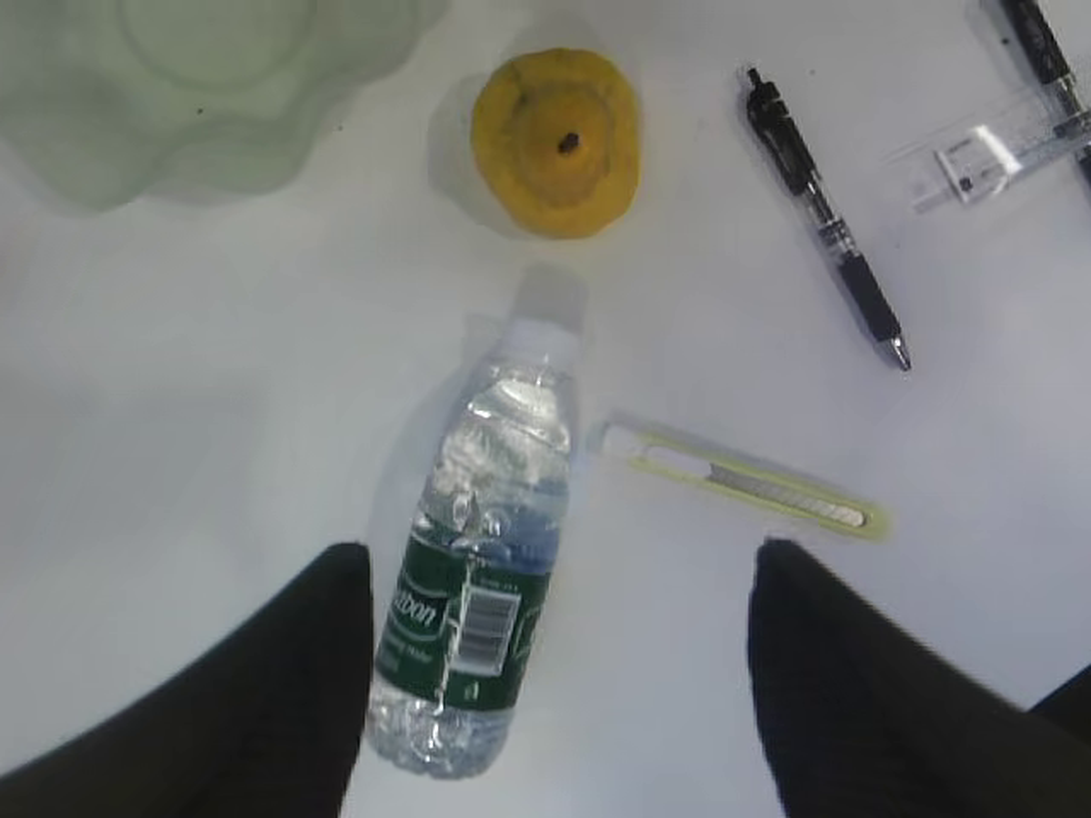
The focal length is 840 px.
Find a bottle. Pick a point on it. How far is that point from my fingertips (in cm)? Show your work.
Where the fingertips would meet: pixel (561, 602), depth ~ 12.0 cm
Bottle: pixel (476, 578), depth ~ 32.0 cm
Ahead = object depth - fingertip depth = 32.0 - 12.0 = 20.0 cm
Right of the fingertips ~ -2.9 cm
Down from the fingertips ~ 4.3 cm
Total distance = sqrt(ahead**2 + right**2 + down**2) = sqrt(20.0**2 + (-2.9)**2 + 4.3**2) = 20.7 cm
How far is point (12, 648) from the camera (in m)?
0.38
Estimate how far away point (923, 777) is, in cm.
7.0
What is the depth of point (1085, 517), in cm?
36.8
